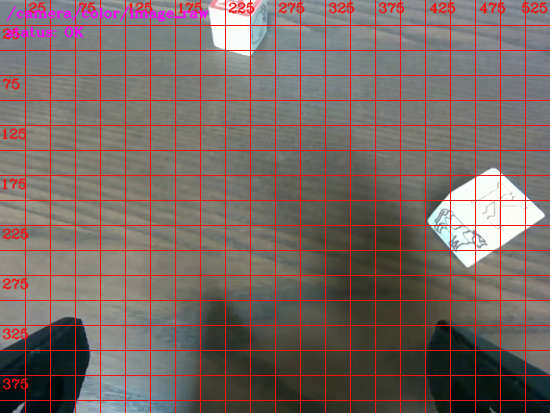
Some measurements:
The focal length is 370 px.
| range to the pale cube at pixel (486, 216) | 0.166 m |
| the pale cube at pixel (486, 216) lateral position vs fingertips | 0.106 m to the right |
